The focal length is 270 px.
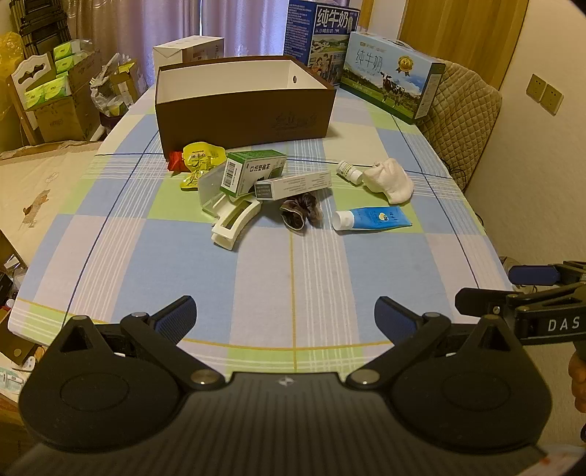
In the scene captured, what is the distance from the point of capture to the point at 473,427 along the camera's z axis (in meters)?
0.035

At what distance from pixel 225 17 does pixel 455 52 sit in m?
1.280

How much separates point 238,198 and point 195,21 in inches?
58.76

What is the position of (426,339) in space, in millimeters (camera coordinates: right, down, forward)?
(45, 34, 74)

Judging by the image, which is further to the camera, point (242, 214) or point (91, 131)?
point (91, 131)

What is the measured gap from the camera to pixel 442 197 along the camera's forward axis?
495 millimetres

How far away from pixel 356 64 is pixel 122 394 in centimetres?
89.1

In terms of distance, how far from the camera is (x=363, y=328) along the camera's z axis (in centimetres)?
31.1

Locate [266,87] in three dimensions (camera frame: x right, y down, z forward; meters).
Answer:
(-0.057, -0.393, 0.664)

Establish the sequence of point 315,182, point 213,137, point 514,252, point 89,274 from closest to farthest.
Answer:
point 89,274 → point 315,182 → point 213,137 → point 514,252

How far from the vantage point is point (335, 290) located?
0.341 meters

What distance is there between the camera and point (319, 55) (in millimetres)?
647

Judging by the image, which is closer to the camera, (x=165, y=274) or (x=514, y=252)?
(x=165, y=274)

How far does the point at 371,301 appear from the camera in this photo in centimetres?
33.4

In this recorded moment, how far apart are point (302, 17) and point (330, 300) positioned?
67.9 cm

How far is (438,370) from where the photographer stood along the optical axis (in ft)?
0.184

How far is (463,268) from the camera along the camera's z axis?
0.381 metres

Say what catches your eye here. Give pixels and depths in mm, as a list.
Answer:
- dark scrunchie [300, 211]: 374 mm
- long white carton [293, 185]: 383 mm
- white cloth [390, 179]: 441 mm
- green medicine box [253, 172]: 371 mm
- white plastic holder [234, 220]: 373 mm
- blue tube [374, 219]: 411 mm
